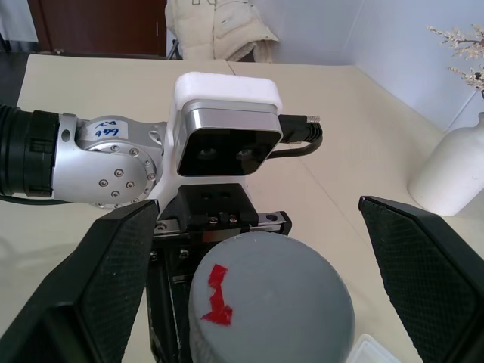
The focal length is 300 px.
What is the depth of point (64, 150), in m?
0.171
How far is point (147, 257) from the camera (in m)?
0.089
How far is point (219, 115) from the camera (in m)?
0.113
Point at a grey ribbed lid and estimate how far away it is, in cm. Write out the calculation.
Pixel: (271, 303)
Opposite edges: (189, 297), (350, 297)
Span in the image = 350 - 189 = 161 px
Actual span ≈ 4.4 cm
Depth = focal length × actual span / span in the image = 300 × 4.4 / 161 = 8.2 cm
